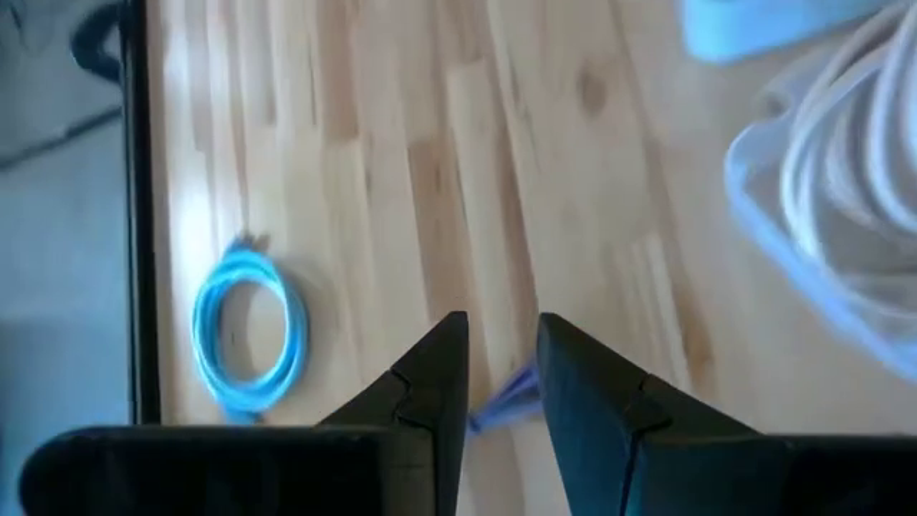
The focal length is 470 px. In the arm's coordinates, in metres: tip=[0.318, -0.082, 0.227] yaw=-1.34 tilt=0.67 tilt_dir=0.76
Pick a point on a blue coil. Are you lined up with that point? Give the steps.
Blue coil: at (252, 330)
Where the gripper would land, going straight down: (602, 356)
Gap right in the picture ≈ -0.316 m
Gap up in the picture ≈ 0.027 m
Picture right, in the arm's axes = (cos(yaw), sin(yaw)) = (cos(-1.34), sin(-1.34)) = (0.229, -0.973)
Picture up, in the arm's axes = (-sin(yaw), cos(yaw)) = (0.973, 0.229)
Move = gap right * picture right + gap up * picture up = -0.316 * (0.229, -0.973) + 0.027 * (0.973, 0.229) = (-0.046, 0.314) m
New position = tip + move = (0.318, -0.082) + (-0.046, 0.314) = (0.272, 0.232) m
Length of the move = sqrt((-0.046)^2 + 0.314^2) = 0.317 m
Lined up (within 0.02 m)? 0.317 >= 0.02, so no
